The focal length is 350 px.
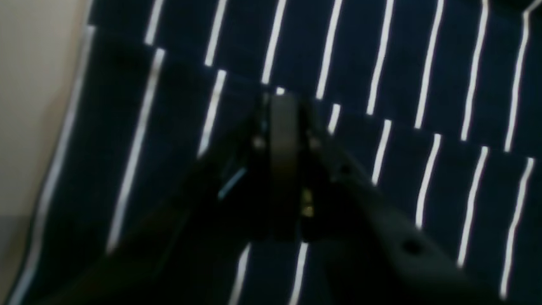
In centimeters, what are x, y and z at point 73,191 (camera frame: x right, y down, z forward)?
(-7.9, 1.5, 14.1)

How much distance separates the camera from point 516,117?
17.8 centimetres

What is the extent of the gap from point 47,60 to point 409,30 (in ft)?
0.541

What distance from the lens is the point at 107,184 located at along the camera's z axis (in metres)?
0.143

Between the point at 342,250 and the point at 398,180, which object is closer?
the point at 342,250

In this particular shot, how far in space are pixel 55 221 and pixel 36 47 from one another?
71mm

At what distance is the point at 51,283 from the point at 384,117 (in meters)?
0.158

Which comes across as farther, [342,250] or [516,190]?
[516,190]

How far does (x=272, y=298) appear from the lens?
6.12 inches

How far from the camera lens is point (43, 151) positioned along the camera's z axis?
141mm

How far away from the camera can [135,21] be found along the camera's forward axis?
0.480 ft

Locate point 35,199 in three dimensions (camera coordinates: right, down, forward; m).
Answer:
(-0.093, 0.018, 0.140)

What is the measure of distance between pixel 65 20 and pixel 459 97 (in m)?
0.186

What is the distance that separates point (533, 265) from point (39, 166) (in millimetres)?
241

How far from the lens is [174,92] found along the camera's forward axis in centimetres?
14.8

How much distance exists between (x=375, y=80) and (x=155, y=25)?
0.104 metres

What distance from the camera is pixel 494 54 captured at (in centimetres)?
17.6

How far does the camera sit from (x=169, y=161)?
14.7 cm

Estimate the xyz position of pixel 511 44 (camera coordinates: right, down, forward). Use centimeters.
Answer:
(12.9, -5.8, 17.8)

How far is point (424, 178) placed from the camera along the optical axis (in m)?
0.169
